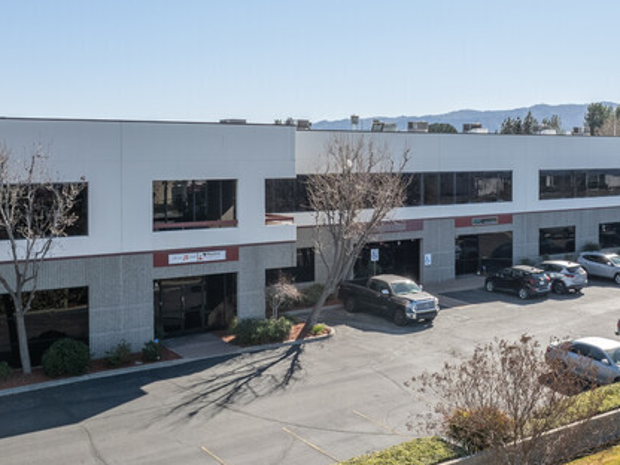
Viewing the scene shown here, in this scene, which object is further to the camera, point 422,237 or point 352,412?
point 422,237

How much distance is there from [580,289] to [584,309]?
408 cm

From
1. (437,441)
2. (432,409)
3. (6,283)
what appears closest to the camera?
(437,441)

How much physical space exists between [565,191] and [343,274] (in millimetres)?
18446

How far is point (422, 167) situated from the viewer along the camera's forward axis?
37.1m

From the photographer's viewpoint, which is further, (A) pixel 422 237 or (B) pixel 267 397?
(A) pixel 422 237

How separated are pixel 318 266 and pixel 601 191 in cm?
2007

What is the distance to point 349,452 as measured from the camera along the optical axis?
18.0 meters

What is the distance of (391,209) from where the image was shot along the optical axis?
30.3 metres

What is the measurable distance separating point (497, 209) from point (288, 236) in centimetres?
1517

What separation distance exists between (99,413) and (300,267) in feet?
50.5

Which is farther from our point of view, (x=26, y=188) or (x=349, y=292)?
(x=349, y=292)

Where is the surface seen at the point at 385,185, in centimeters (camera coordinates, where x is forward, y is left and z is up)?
(3009, -317, 195)

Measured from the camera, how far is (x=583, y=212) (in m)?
43.6

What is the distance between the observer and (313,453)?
18.0m

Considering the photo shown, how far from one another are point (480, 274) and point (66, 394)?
23.9 meters

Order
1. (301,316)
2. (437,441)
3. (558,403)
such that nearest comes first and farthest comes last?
(558,403)
(437,441)
(301,316)

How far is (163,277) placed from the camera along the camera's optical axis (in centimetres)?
2804

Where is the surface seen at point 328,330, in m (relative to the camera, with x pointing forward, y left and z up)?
(29.97, -0.85, -3.85)

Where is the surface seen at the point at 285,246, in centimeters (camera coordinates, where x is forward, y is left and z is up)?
(3003, 89, -52)

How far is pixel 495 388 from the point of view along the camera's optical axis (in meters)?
11.2

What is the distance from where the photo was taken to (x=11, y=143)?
25.0 meters

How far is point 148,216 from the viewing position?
27241 millimetres
